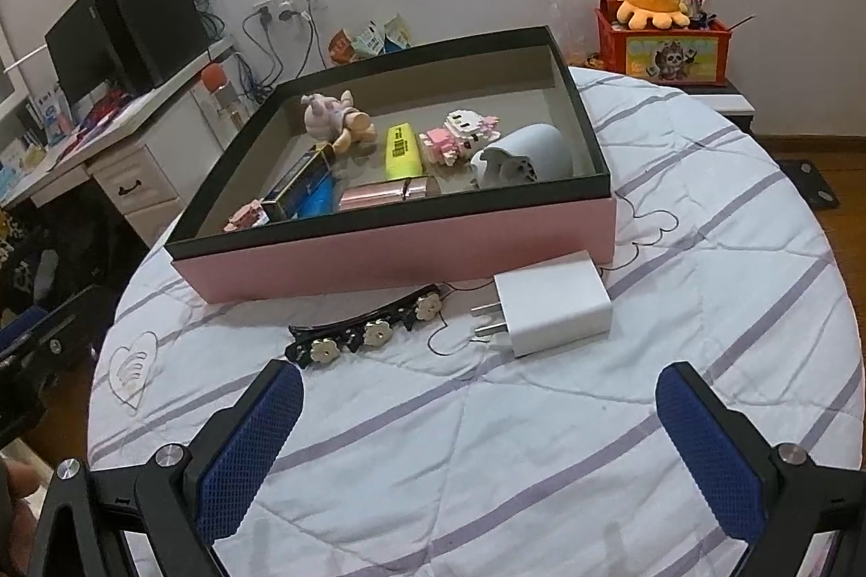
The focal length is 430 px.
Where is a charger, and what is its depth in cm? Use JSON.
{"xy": [553, 304], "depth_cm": 19.3}
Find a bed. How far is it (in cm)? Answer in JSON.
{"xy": [553, 462], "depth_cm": 15.8}
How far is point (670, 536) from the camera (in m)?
0.124
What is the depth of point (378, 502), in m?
0.158
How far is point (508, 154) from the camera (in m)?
0.220
